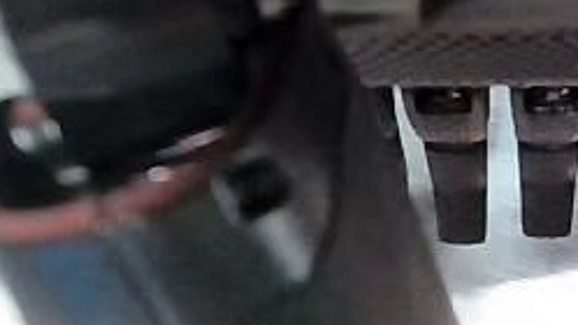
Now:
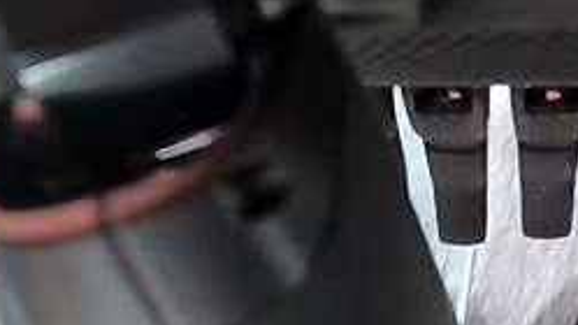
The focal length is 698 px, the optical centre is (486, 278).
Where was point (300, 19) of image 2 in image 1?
on the gripper
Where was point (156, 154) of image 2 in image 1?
on the gripper
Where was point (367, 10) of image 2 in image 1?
on the gripper
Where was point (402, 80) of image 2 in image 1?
on the gripper
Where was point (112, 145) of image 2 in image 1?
on the gripper
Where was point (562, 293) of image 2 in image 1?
out of view
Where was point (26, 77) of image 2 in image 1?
on the gripper
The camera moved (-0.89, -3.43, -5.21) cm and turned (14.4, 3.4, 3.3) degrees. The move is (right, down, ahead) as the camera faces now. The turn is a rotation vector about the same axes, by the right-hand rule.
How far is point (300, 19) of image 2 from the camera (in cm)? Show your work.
In image 1: it moves with the camera, so can't triangulate
Depth ≈ 5.7 cm
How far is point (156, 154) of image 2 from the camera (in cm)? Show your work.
In image 1: it moves with the camera, so can't triangulate
Depth ≈ 5.3 cm
